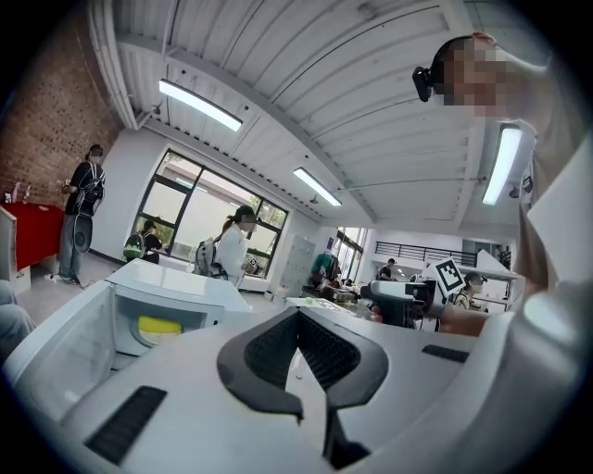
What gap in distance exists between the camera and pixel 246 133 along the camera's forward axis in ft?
6.32

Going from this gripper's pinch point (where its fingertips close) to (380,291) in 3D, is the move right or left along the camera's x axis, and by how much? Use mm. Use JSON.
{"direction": "right", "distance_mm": 135}

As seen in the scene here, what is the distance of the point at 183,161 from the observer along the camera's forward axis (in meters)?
2.43

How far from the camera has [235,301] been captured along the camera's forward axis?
45.6 centimetres

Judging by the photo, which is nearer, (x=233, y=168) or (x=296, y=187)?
(x=233, y=168)

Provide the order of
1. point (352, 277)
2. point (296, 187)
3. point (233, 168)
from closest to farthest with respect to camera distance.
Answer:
point (233, 168), point (296, 187), point (352, 277)

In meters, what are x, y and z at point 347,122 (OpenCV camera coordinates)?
(0.597, -1.364, 1.315)

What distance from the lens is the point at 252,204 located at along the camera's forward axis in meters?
3.62

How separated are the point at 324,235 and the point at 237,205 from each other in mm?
3118

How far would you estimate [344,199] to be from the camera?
10.364ft

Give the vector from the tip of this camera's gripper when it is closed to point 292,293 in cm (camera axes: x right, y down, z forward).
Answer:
(-13.9, 153.5, 375.1)

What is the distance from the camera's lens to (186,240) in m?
2.69

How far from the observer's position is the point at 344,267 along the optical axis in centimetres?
549.0

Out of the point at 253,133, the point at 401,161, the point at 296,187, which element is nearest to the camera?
the point at 401,161

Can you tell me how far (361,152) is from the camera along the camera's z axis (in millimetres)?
1684

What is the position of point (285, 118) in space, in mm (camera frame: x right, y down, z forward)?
(-138, -1508, 1429)

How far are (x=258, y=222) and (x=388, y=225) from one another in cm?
342.8

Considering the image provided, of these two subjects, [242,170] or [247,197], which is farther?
[247,197]

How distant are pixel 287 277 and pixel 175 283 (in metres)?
3.42

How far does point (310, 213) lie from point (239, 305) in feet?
13.73

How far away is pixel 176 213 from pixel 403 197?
4.64 metres

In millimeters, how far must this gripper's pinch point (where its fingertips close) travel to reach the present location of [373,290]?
168

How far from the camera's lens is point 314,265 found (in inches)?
192.28

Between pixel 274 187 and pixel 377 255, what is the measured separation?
5.41m

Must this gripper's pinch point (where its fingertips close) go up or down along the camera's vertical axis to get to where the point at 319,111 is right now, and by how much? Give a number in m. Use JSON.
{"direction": "up", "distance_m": 1.528}

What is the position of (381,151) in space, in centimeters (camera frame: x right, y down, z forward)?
(112.6, -117.0, 153.2)

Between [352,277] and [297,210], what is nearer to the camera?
[297,210]
